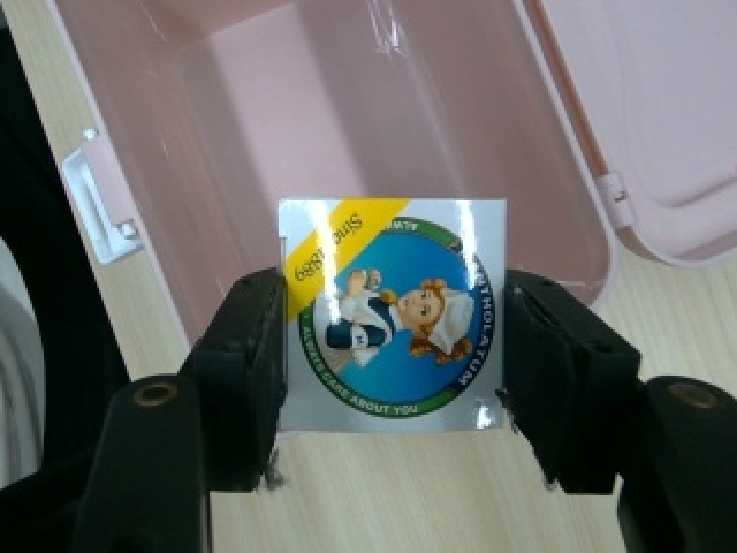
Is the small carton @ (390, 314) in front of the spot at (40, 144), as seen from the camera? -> Yes
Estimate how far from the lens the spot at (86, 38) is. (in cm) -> 18.3 cm
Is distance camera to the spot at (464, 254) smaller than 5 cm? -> No
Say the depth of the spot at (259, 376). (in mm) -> 76 mm
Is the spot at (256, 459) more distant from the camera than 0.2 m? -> No
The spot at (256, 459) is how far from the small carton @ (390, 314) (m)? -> 0.037 m
